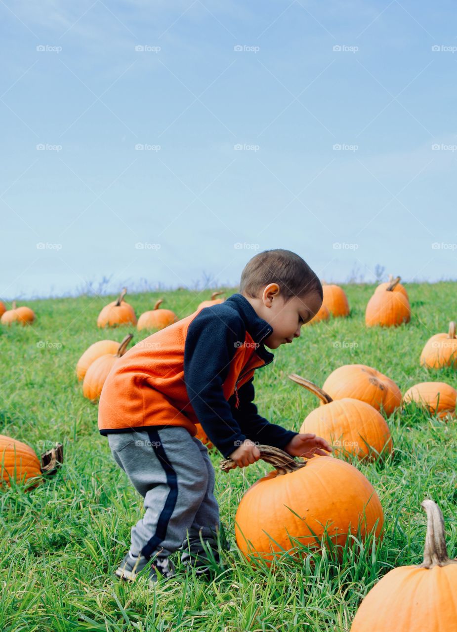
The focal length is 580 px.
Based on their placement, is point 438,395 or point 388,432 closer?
point 388,432

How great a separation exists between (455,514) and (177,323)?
149 centimetres

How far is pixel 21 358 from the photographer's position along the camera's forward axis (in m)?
7.26

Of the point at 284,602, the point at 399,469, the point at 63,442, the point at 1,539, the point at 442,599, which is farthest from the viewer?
the point at 63,442

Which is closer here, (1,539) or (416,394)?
(1,539)

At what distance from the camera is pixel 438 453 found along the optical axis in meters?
3.43

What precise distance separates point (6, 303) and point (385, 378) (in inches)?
363

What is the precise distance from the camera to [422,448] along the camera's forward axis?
3594mm

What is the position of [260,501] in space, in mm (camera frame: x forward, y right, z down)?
(2340, 130, 752)

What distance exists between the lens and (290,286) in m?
2.40

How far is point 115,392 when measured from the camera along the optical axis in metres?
2.46

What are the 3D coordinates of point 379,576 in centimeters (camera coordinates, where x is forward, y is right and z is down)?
(223, 58, 100)

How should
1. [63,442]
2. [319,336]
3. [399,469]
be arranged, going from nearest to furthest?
[399,469] → [63,442] → [319,336]

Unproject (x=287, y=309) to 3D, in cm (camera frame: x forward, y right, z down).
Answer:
(241, 24, -3)

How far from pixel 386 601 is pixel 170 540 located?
101 cm

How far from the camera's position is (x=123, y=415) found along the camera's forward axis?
2434 mm

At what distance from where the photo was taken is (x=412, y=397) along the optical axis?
4566 mm

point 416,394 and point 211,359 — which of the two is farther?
point 416,394

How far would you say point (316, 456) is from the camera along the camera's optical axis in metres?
2.52

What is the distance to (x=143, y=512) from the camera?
2770 mm

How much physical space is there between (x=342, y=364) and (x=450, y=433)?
1.97 metres

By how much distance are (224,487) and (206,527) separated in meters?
0.60

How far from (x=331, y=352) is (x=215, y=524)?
154 inches
